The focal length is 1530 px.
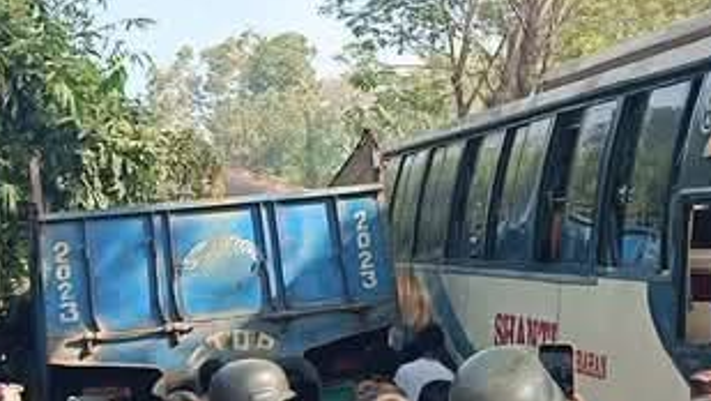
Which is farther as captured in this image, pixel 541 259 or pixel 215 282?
pixel 215 282

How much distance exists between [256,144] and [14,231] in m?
53.6

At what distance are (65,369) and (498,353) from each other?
8.71 metres

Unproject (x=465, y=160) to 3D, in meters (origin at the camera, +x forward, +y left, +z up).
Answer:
(12.59, -0.91, 0.33)

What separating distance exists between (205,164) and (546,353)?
896 centimetres

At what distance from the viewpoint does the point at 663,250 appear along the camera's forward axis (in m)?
7.60

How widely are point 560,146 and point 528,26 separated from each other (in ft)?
47.2

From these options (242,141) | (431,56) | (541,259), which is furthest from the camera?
(242,141)

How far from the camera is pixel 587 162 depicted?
9.20 metres

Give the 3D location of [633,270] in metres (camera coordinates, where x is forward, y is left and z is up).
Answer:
(8.02, -1.48, -0.37)

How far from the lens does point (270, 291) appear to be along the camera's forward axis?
11.7 metres

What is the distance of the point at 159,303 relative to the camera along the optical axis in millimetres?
11547

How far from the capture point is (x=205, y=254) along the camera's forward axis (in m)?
11.7

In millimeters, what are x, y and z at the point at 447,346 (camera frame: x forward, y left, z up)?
(12032, -724, -1150)

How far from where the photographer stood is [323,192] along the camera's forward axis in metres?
12.1

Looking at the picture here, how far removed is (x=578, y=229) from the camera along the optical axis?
9.12 metres

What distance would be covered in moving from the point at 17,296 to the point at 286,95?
5847 centimetres

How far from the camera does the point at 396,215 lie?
16.0 meters

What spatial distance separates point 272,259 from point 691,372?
537 centimetres

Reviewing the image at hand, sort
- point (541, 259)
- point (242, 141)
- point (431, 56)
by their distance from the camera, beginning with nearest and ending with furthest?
1. point (541, 259)
2. point (431, 56)
3. point (242, 141)

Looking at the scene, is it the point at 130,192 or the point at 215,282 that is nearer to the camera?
the point at 215,282

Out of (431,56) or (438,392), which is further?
(431,56)

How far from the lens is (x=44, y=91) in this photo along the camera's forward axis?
12835mm
